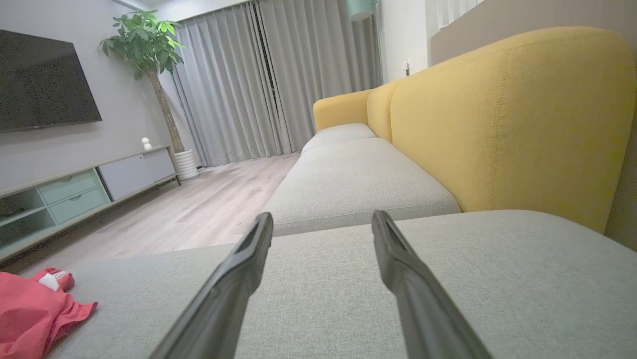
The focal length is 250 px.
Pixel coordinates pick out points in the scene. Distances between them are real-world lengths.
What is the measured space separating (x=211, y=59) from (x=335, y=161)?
337.1 cm

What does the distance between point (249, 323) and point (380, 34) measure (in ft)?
11.550

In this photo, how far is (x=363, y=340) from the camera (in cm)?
24.0

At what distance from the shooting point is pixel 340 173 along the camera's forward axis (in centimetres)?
86.2

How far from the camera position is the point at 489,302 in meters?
0.256

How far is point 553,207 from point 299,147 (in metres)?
3.407

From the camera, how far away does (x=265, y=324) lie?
27.6 centimetres

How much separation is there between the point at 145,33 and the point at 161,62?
325mm

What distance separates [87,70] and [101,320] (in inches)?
122.75

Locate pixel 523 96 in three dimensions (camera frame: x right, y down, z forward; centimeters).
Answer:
(40.1, -20.1, 46.8)

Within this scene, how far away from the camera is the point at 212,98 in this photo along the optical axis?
3.588 metres

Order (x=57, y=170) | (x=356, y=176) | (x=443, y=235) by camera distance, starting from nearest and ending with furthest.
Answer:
(x=443, y=235), (x=356, y=176), (x=57, y=170)

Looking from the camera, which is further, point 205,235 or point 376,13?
point 376,13

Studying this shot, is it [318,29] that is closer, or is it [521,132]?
[521,132]

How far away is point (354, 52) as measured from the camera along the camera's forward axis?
3.255m

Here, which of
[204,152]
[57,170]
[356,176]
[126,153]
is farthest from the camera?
[204,152]

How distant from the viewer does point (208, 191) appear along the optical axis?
244.8cm

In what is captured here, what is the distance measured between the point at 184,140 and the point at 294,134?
1.627 m

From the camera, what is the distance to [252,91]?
11.536 feet

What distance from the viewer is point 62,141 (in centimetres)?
201.4

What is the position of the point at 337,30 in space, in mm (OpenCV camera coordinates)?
(242, -2213, 3181)

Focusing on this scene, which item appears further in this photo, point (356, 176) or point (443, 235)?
point (356, 176)

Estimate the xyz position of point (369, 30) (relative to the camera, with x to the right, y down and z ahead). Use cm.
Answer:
(65.5, -220.4, 315.4)
